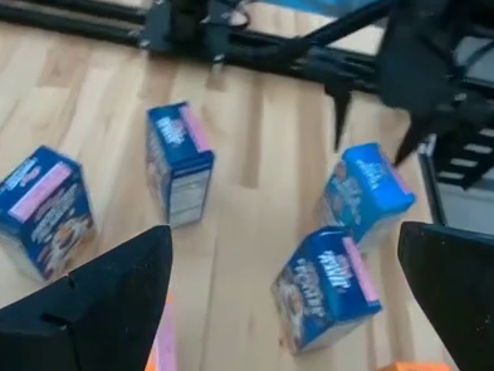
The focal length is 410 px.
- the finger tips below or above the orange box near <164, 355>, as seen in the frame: Above
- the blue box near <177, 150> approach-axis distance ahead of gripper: 10.0 in
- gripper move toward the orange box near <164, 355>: 2.6 in left; 5.9 in down; 4.5 in forward
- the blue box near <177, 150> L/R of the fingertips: Left
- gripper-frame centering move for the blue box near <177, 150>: 2.9 in left; 2.0 in down
